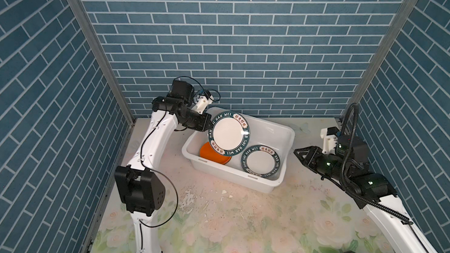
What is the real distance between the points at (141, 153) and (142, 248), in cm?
27.7
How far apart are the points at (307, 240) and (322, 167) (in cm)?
36.2
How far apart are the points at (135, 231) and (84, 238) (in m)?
0.439
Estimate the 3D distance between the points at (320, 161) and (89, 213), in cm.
89.2
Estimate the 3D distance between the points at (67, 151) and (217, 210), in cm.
58.6
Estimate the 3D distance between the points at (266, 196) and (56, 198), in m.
0.749
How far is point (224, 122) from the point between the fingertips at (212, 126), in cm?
5.1
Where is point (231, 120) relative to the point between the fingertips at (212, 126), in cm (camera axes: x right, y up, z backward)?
7.6, 2.5, -3.5
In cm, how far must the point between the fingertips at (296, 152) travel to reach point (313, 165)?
10.4
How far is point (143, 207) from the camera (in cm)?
55.4
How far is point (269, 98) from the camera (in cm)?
116.5
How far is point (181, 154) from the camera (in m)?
0.916
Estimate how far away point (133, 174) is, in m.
0.549
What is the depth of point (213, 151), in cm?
87.0
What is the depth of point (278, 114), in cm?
127.2
